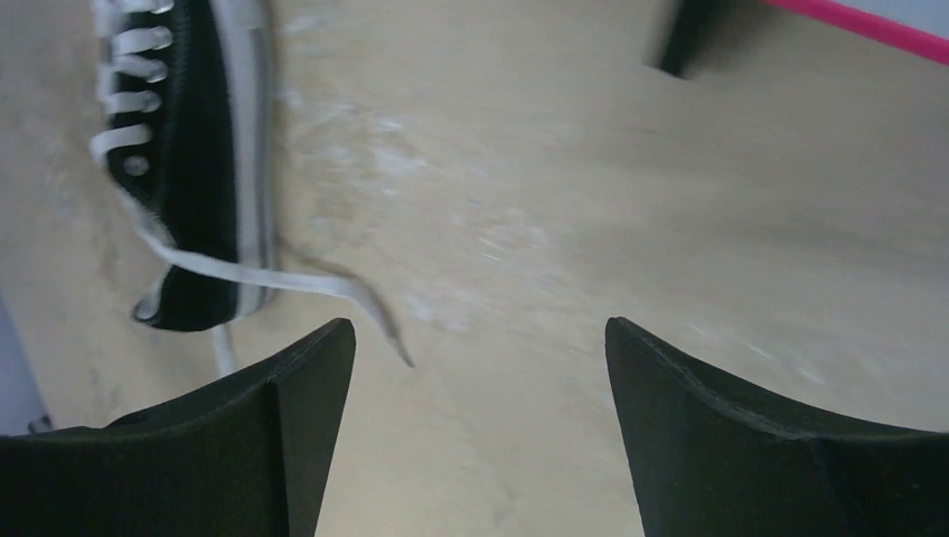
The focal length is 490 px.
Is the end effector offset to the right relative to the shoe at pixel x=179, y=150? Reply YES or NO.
YES
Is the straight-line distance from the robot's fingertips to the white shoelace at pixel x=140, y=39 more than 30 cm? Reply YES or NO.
NO
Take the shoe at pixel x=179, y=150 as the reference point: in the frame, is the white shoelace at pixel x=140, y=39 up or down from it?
up
